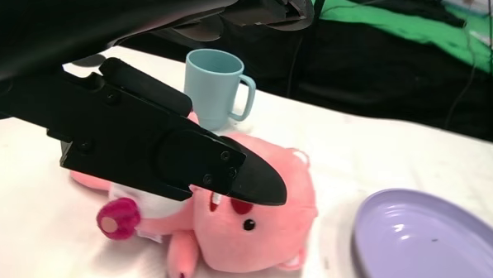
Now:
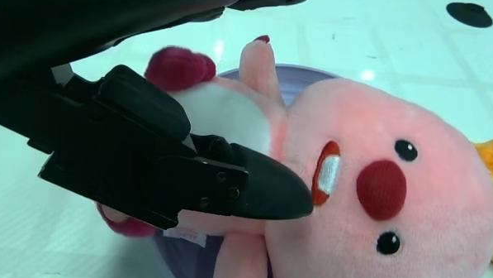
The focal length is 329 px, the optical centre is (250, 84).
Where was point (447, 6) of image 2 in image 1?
out of view
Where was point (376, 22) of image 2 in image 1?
[461, 168]
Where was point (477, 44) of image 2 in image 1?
out of view
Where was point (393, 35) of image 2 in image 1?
[477, 181]
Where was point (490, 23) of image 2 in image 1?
out of view
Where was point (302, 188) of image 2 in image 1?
on the gripper
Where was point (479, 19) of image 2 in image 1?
out of view
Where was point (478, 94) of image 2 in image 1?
out of view
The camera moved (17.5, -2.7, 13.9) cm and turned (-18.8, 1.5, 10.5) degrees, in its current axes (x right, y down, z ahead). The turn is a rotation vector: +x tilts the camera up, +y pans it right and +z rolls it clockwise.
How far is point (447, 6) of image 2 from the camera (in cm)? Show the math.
In image 1: out of view, so can't triangulate
Depth by eye ≈ 43.4 cm
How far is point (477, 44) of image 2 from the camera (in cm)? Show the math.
In image 1: out of view, so can't triangulate
Depth by eye ≈ 38.0 cm
